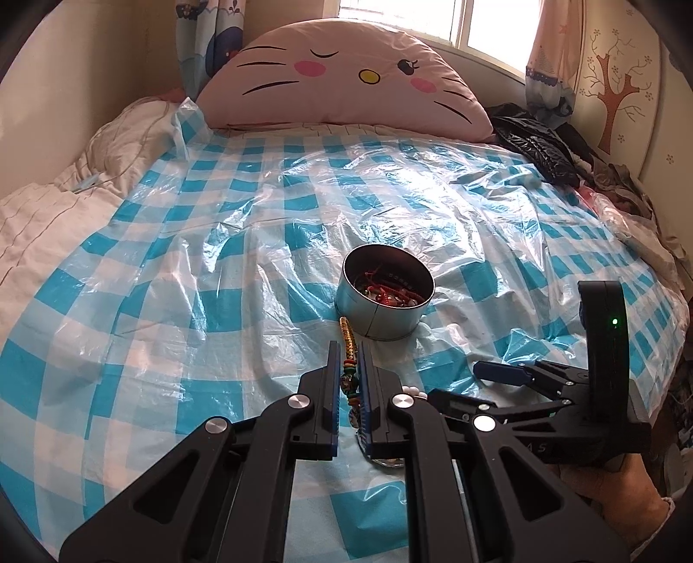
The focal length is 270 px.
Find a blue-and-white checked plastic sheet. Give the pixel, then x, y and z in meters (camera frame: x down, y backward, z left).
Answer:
(216, 216), at (-0.102, -0.373, 0.199)

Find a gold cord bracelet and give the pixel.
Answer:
(347,341)

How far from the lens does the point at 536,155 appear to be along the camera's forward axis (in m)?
0.729

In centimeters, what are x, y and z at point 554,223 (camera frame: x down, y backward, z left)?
(-14.3, -49.4, -51.4)

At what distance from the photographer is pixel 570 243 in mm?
430

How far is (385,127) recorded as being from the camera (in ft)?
2.565

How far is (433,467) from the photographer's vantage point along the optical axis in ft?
0.162

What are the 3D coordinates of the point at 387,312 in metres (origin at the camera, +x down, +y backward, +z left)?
(0.028, -0.238, -0.039)

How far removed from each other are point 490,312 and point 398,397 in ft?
0.867

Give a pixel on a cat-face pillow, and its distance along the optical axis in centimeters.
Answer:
[346, 73], 66.8 centimeters

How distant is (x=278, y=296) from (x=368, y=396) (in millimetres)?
208

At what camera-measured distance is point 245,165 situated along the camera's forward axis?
55.9 cm

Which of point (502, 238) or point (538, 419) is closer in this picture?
point (538, 419)

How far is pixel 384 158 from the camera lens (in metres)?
0.635

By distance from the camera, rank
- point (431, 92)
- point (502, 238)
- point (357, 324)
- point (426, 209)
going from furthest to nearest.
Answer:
point (431, 92), point (426, 209), point (502, 238), point (357, 324)

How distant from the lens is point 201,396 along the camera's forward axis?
0.602 feet

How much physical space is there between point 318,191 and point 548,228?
510 millimetres

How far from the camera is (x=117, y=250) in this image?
0.836ft

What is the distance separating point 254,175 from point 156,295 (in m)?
0.382

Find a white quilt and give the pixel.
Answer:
(65, 195)

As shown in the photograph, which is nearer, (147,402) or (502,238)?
(147,402)
